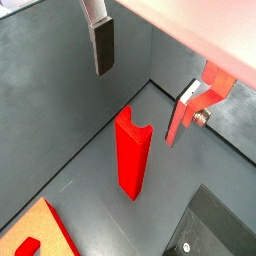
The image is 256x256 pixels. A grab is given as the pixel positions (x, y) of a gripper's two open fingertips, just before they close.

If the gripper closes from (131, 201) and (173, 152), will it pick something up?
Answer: No

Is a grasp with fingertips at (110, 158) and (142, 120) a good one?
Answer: Yes

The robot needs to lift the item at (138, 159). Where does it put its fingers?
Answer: [[105, 137], [159, 155]]

